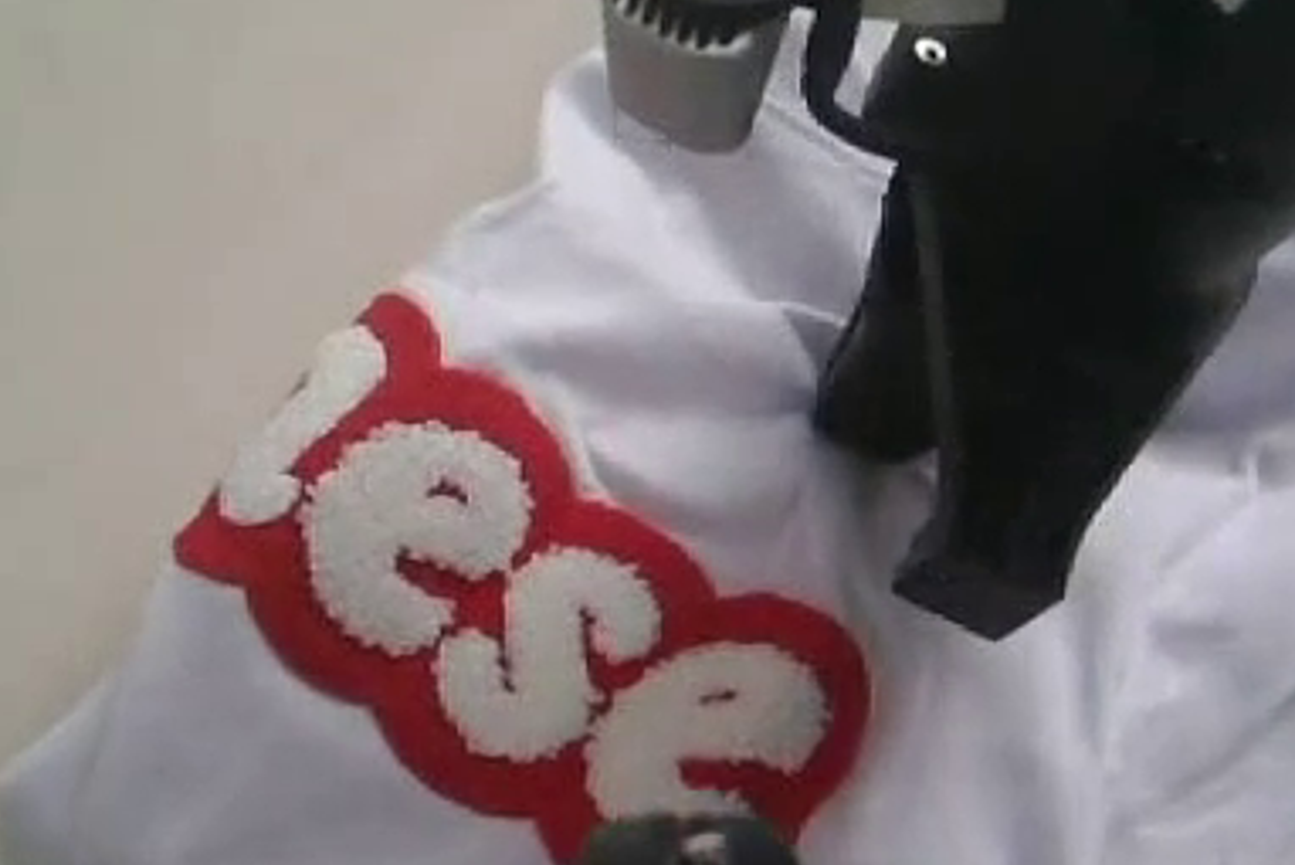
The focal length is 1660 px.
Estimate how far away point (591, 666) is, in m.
0.30
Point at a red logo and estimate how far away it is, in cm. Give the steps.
Position in the image: (554, 666)
Edges: (420, 778), (622, 511)
Size in pixels = √((622 − 420)² + (778 − 511)²) = 335 px
Real size ≈ 6.0 cm
Depth = focal length × real size ÷ size in pixels = 1660 × 6.0 ÷ 335 = 29.7 cm
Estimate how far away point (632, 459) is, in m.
0.31
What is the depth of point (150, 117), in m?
0.41
